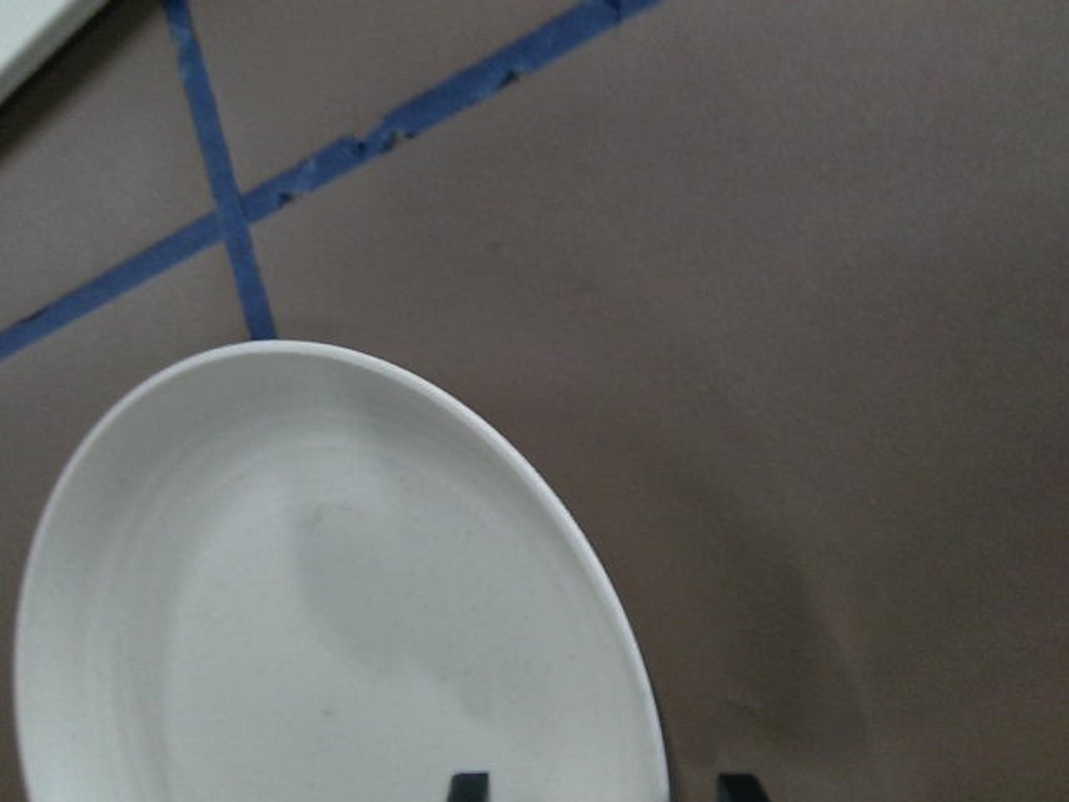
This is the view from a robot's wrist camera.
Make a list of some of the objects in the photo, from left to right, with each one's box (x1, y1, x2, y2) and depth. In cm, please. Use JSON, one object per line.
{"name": "blue tape", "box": [0, 214, 219, 359], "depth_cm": 23.9}
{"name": "white bowl", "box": [15, 341, 668, 802], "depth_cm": 22.5}
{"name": "blue tape", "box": [162, 0, 276, 339], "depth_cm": 23.4}
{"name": "blue tape", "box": [242, 0, 661, 222], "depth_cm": 20.4}

